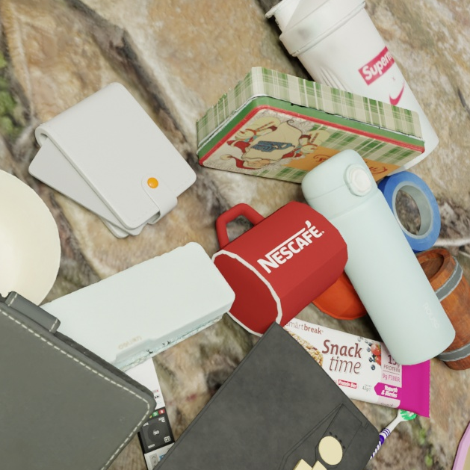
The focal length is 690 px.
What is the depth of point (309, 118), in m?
0.635
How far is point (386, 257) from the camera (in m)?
0.614
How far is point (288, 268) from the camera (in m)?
0.581
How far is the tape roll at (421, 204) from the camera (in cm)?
78.3
